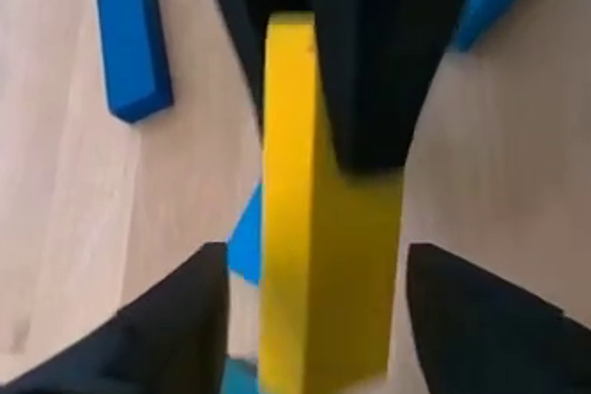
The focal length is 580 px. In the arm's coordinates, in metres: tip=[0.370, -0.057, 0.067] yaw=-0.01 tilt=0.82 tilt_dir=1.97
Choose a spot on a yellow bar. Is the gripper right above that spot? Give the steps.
Yellow bar: at (331, 214)
Spot straight below the gripper: (315, 279)
Error right in the picture ~ 0.005 m
Error up in the picture ~ 0.010 m
Picture right, in the arm's axes = (cos(yaw), sin(yaw)) = (cos(-0.01), sin(-0.01)) = (1.000, -0.010)
Picture up, in the arm's axes = (-sin(yaw), cos(yaw)) = (0.010, 1.000)
Move = error right * picture right + error up * picture up = 0.005 * (1.000, -0.010) + 0.010 * (0.010, 1.000) = (0.005, 0.010) m
Target = tip + move = (0.370, -0.057) + (0.005, 0.010) = (0.375, -0.047) m
Length of the move = sqrt(0.005**2 + 0.010**2) = 0.011 m
Lined up (within 0.02 m)? 0.011 < 0.02, so yes
